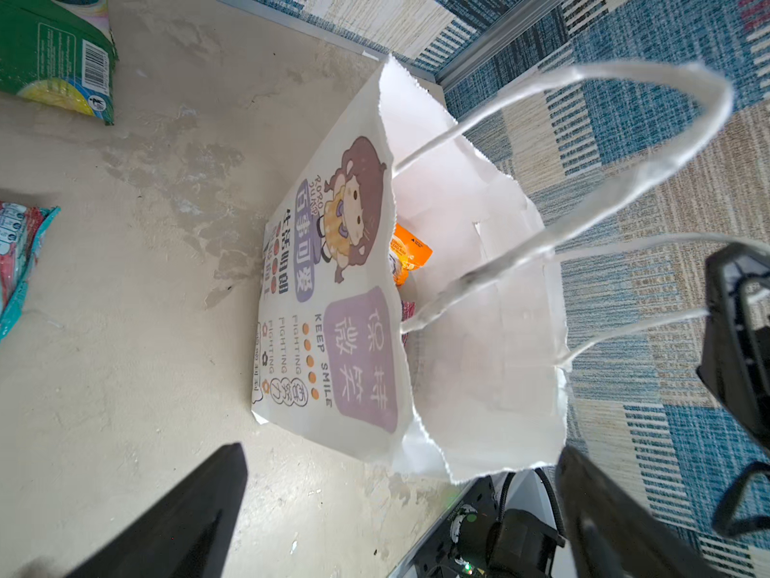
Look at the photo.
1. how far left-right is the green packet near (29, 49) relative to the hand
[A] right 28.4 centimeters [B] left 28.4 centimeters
[B]
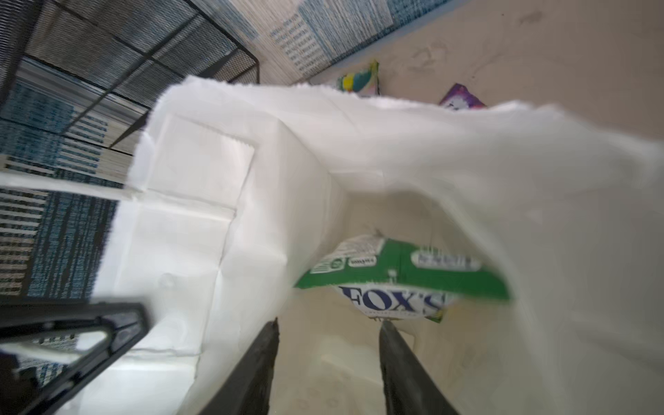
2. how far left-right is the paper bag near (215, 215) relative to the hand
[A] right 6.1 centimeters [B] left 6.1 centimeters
[B]
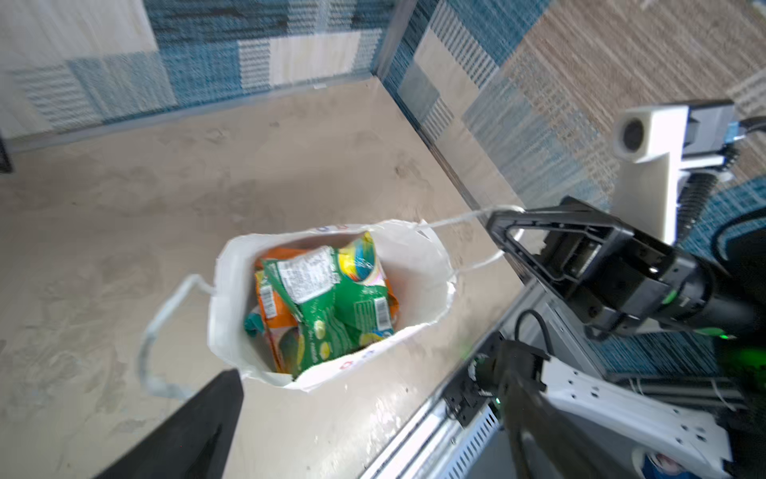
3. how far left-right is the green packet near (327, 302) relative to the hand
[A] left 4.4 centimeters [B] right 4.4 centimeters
[A]
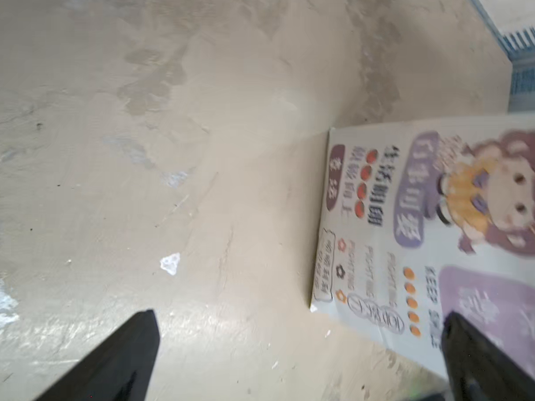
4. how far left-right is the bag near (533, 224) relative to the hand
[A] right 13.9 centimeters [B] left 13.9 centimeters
[A]
